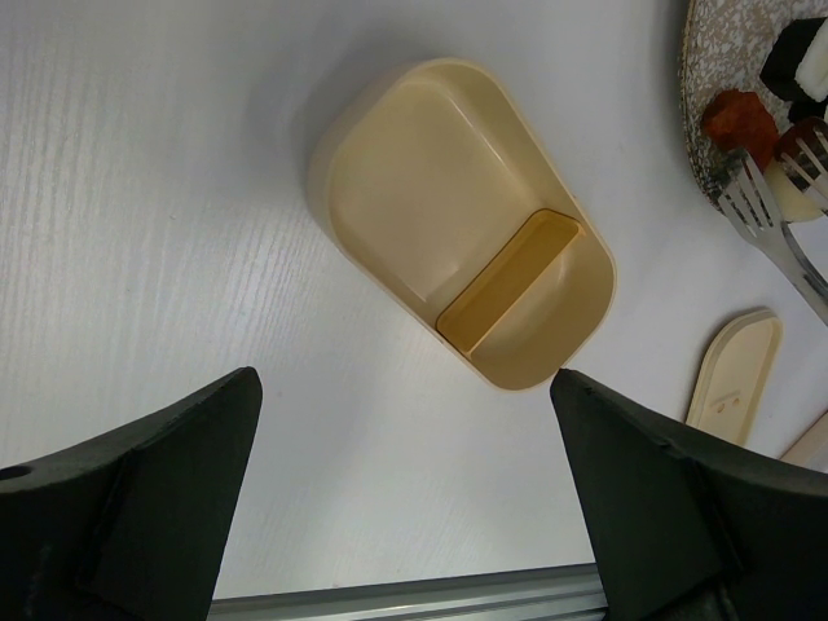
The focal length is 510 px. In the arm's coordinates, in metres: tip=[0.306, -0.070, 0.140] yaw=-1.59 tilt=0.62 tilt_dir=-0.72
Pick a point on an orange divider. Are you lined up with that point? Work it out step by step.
Orange divider: pixel (509, 282)
Going straight down, the gripper lands at: (306, 259)
Offset right in the picture ≈ 0.110 m
Offset up in the picture ≈ -0.020 m
Picture right, in the arm's axes = (cos(yaw), sin(yaw)) = (cos(-1.59), sin(-1.59)) = (-0.019, -1.000)
Picture up, in the arm's axes = (-sin(yaw), cos(yaw)) = (1.000, -0.019)
Move = offset right · picture right + offset up · picture up = 0.110 · (-0.019, -1.000) + (-0.020) · (1.000, -0.019) = (-0.022, -0.110) m
Target = tip + move = (0.306, -0.070) + (-0.022, -0.110) = (0.284, -0.180) m
Length of the move = √((-0.022)² + (-0.110)²) = 0.112 m
Lined up (within 0.02 m)? 0.112 ≥ 0.02, so no
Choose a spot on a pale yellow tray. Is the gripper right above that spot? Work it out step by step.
Pale yellow tray: pixel (427, 194)
Going straight down, the gripper lands at: (306, 259)
Offset right in the picture ≈ 0.065 m
Offset up in the picture ≈ 0.029 m
Picture right, in the arm's axes = (cos(yaw), sin(yaw)) = (cos(-1.59), sin(-1.59)) = (-0.019, -1.000)
Picture up, in the arm's axes = (-sin(yaw), cos(yaw)) = (1.000, -0.019)
Move = offset right · picture right + offset up · picture up = 0.065 · (-0.019, -1.000) + 0.029 · (1.000, -0.019) = (0.028, -0.066) m
Target = tip + move = (0.306, -0.070) + (0.028, -0.066) = (0.334, -0.136) m
Length of the move = √(0.028² + (-0.066)²) = 0.072 m
Lined up (within 0.02 m)? 0.072 ≥ 0.02, so no
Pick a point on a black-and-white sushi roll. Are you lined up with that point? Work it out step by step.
Black-and-white sushi roll: pixel (796, 65)
Going straight down, the gripper lands at: (306, 259)
Offset right in the picture ≈ 0.300 m
Offset up in the picture ≈ 0.100 m
Picture right, in the arm's axes = (cos(yaw), sin(yaw)) = (cos(-1.59), sin(-1.59)) = (-0.019, -1.000)
Picture up, in the arm's axes = (-sin(yaw), cos(yaw)) = (1.000, -0.019)
Move = offset right · picture right + offset up · picture up = 0.300 · (-0.019, -1.000) + 0.100 · (1.000, -0.019) = (0.094, -0.302) m
Target = tip + move = (0.306, -0.070) + (0.094, -0.302) = (0.400, -0.372) m
Length of the move = √(0.094² + (-0.302)²) = 0.316 m
Lined up (within 0.02 m)? 0.316 ≥ 0.02, so no
